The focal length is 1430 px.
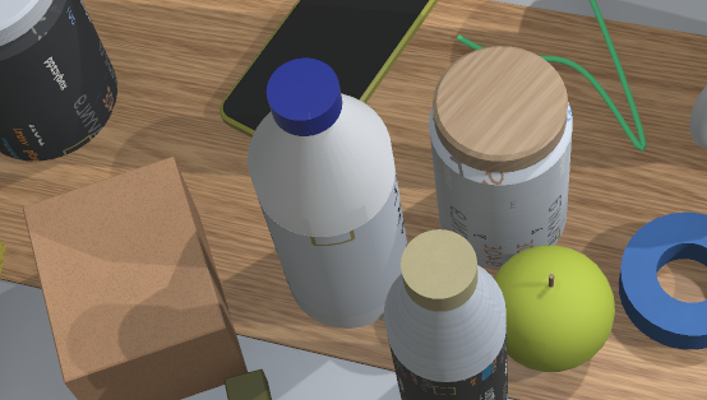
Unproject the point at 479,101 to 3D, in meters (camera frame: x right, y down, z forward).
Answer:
(0.057, -0.045, 0.648)

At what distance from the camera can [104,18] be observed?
2.742 feet

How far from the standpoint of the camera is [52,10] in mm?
706

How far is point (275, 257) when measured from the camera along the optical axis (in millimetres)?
754

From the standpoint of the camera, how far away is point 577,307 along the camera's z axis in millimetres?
668

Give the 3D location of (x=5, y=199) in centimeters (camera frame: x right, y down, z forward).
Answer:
(-19.2, 0.0, 78.7)

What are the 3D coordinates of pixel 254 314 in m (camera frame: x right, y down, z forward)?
(-0.051, 0.059, 0.740)

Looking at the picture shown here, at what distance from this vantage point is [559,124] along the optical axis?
25.17 inches

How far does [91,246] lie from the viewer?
0.69 meters

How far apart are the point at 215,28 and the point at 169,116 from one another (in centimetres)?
6.2

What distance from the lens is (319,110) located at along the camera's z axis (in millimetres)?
579

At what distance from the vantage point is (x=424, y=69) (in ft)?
2.62

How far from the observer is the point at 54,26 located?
707 mm
